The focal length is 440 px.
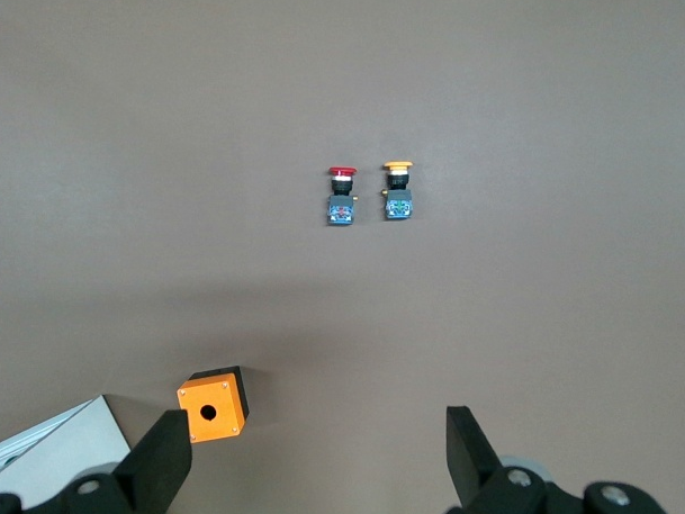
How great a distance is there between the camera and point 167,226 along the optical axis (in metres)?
0.626

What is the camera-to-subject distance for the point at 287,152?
0.612 meters

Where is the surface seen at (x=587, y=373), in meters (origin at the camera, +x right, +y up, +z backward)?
(0.364, -0.174, -0.638)

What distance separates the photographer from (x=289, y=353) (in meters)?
0.642

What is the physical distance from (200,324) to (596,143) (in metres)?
0.623

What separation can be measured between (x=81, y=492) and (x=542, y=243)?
0.629m

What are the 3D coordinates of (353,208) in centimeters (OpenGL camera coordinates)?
(1.6, 6.9, -62.0)

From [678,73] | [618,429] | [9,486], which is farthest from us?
[618,429]

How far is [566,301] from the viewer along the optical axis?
2.060ft

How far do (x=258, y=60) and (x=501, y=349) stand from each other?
53.9 centimetres

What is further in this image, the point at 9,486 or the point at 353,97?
the point at 353,97

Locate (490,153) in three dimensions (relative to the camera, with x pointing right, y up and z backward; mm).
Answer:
(209, 145, -608)

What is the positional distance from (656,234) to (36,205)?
893mm

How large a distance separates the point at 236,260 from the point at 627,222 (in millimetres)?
563

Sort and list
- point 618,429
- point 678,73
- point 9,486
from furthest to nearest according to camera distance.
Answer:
point 618,429 > point 678,73 > point 9,486

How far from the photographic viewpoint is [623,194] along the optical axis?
61.1 centimetres

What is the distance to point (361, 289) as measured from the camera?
631mm

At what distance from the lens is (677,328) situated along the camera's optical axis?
2.064 feet

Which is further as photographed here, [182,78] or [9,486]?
[182,78]

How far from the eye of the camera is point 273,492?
664mm

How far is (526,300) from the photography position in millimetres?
629

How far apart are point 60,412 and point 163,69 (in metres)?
0.529

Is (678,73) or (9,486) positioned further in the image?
(678,73)
